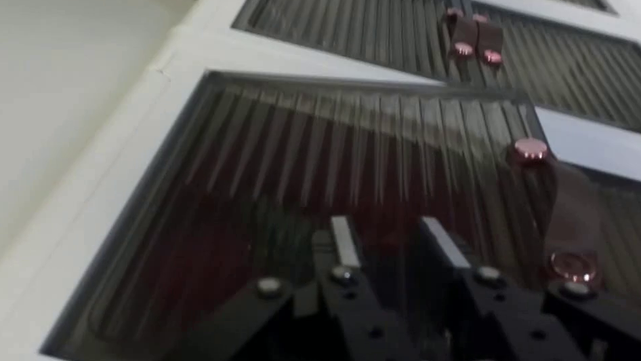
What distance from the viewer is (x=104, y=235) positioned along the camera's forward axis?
8.23 inches

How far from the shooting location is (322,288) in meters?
0.122

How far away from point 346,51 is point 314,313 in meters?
0.309

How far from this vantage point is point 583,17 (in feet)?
1.835

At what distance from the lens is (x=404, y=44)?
0.431m

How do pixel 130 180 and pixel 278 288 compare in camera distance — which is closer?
pixel 278 288

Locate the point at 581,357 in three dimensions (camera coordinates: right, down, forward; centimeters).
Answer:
(4.8, 3.3, 9.5)

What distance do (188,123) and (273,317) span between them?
191 mm

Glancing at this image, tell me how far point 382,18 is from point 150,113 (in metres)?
0.265

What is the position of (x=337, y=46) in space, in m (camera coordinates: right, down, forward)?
(0.013, -0.107, 0.402)

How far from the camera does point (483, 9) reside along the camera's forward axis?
20.72 inches

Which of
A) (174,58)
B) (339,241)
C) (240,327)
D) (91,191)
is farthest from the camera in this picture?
(174,58)

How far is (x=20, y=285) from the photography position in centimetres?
18.5

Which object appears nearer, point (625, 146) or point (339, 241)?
point (339, 241)

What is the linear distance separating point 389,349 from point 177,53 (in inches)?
11.03

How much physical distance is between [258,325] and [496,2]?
534 mm

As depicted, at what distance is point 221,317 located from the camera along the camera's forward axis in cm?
10.6

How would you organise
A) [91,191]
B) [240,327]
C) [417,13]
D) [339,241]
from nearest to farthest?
[240,327], [339,241], [91,191], [417,13]

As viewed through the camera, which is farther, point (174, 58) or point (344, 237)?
point (174, 58)

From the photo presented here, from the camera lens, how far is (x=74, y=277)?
19.2 centimetres

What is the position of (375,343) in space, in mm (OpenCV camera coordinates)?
(10, 31, 94)

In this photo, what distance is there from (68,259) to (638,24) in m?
0.617

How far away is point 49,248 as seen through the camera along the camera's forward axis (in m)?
0.199
